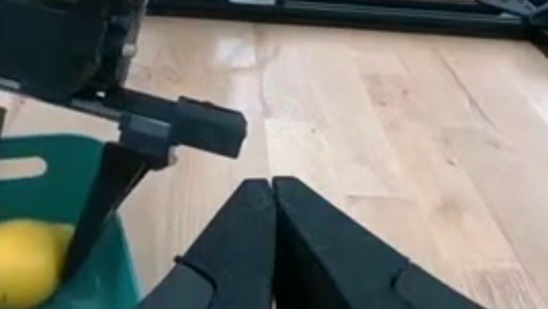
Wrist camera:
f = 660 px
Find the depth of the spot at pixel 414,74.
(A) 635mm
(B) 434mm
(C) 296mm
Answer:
(A)
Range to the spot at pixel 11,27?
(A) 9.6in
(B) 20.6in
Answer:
(A)
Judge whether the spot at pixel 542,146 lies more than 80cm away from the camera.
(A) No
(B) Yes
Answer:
(A)
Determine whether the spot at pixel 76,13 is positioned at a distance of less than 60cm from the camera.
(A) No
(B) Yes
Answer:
(B)
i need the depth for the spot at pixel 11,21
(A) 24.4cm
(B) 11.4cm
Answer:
(A)
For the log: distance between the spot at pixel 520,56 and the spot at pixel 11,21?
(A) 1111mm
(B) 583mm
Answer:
(B)
